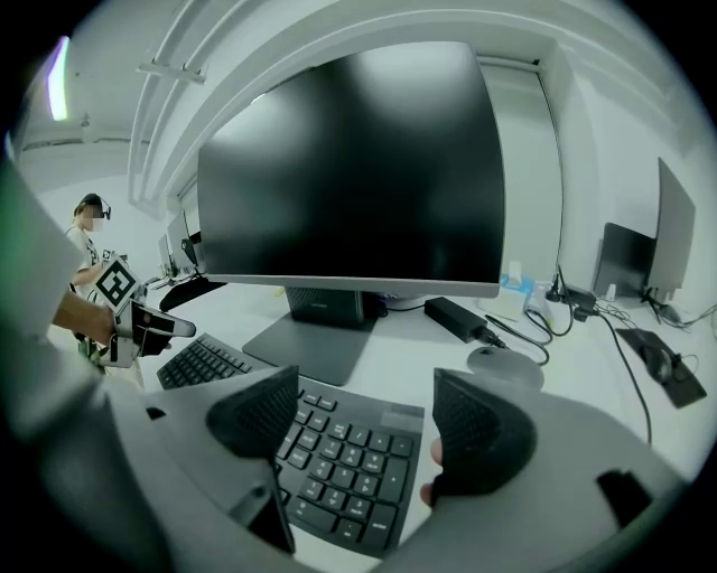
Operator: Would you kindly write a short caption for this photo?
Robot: A gripper reaches over a white desk with computer equipment in a bright room.
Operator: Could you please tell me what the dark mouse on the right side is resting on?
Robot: A flat black mat
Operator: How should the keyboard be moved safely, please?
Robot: Hold both ends and keep it level
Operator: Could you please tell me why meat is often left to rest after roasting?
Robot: So it keeps its juices when cut
Operator: What's the distance to the grey mouse at x=505, y=364 from the camera position? Measure in m. Tell me briefly.
Robot: About 0.172 m.
